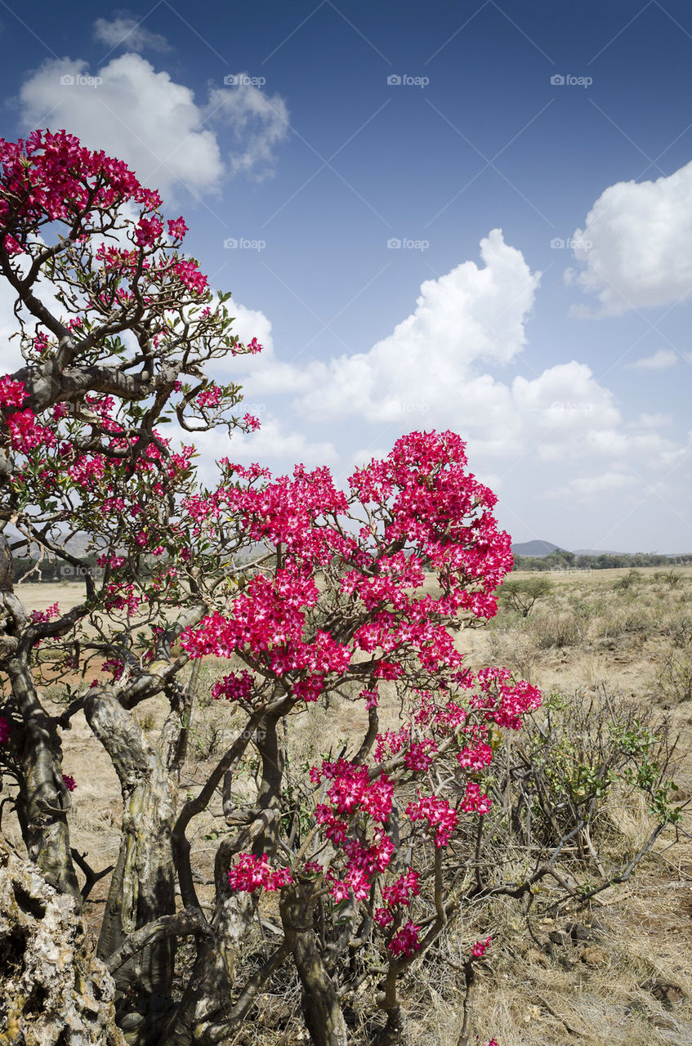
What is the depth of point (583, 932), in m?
4.613
